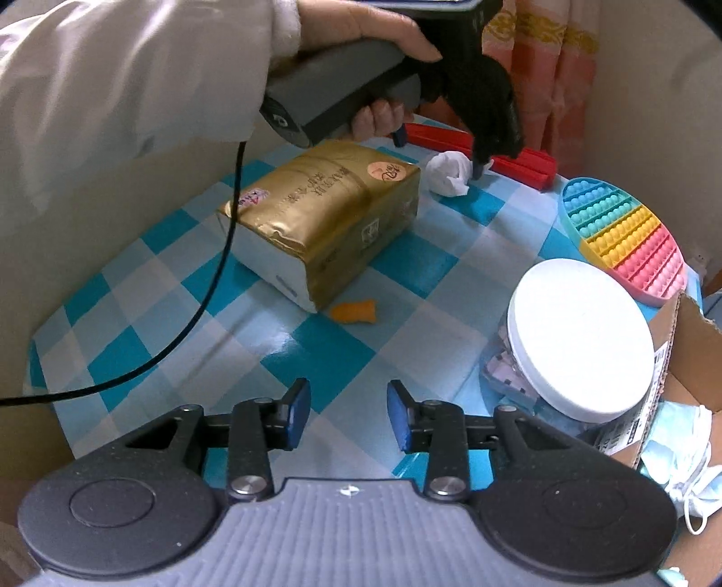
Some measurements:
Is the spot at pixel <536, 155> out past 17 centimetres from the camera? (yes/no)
Yes.
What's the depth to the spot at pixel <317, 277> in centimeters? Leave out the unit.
21.5
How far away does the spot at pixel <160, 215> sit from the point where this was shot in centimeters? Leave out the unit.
32.2
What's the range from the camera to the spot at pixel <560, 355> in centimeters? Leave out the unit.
13.9
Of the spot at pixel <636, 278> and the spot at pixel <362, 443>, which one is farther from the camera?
spot at pixel <636, 278>
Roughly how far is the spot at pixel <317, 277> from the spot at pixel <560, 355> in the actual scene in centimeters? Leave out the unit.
15.1
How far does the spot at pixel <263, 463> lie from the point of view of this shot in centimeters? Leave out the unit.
6.5
